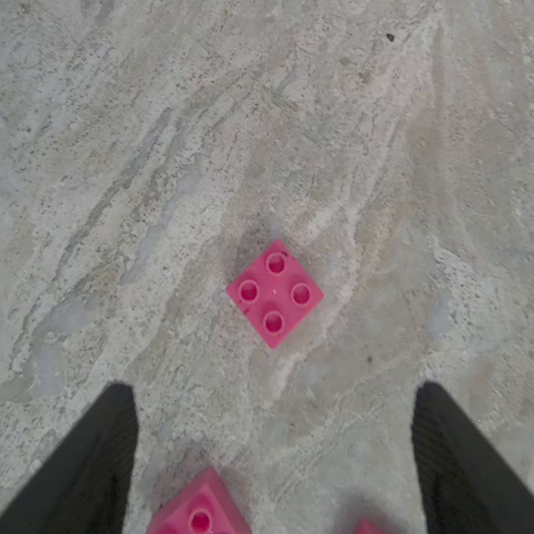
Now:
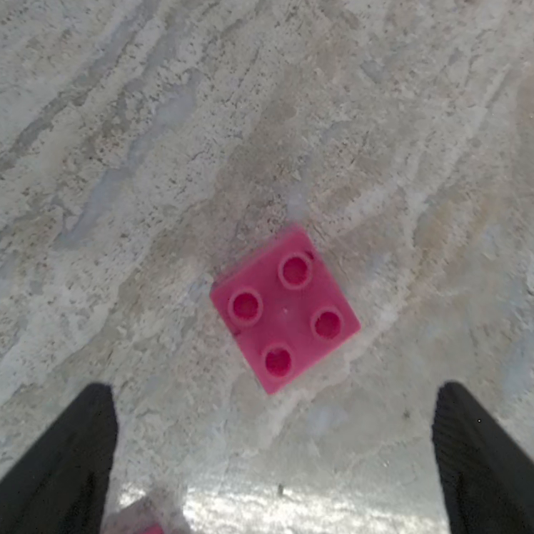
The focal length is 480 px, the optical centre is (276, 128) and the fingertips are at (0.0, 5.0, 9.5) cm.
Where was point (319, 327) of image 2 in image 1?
[296, 296]
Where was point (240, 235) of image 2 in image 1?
[241, 255]
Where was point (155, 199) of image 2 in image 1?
[183, 240]
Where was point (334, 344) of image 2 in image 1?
[308, 308]
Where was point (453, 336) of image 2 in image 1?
[392, 300]
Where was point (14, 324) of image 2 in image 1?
[99, 340]
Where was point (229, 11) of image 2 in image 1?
[215, 113]
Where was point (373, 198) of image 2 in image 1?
[324, 216]
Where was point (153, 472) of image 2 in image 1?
[204, 429]
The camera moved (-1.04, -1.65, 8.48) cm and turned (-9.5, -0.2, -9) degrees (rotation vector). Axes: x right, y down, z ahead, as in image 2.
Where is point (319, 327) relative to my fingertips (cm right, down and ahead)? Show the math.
In image 1: (296, 296)
Lens distortion: small
Without the rotation = (296, 296) rotated by (9.5, 0.2, 9) degrees = (277, 212)
Parallax in y = 212 - 327 = -115 px
Pixels from centre = 212 - 128 = 84 px
Depth = (focal length * move down - pixels from centre * move ahead) / parallax = (480 * (-1.65) - 84 * 8.48) / (-115) = (-792 - 712.32) / (-115) = -1504.32 / (-115) = 13.1 cm
Right of the camera ~ 1.2 cm
Down from the camera ~ 5.0 cm
Offset = (right, down, depth) - fingertips = (1.2, 5.0, 13.1) - (0.0, 5.0, 9.5) = (1.2, 0.0, 3.6) cm
Between the fingers? no
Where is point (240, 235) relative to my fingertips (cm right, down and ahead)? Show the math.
In image 1: (241, 255)
Lens distortion: small
Without the rotation = (241, 255) rotated by (9.5, 0.2, 9) degrees = (231, 166)
Parallax in y = 166 - 235 = -69 px
Pixels from centre = 166 - 128 = 38 px
Depth = (focal length * move down - pixels from centre * move ahead) / parallax = (480 * (-1.65) - 38 * 8.48) / (-69) = (-792 - 322.24) / (-69) = -1114.24 / (-69) = 16.1 cm
Right of the camera ~ -1.2 cm
Down from the camera ~ 3.4 cm
Offset = (right, down, depth) - fingertips = (-1.2, 3.4, 16.1) - (0.0, 5.0, 9.5) = (-1.2, -1.6, 6.6) cm
Between the fingers? no
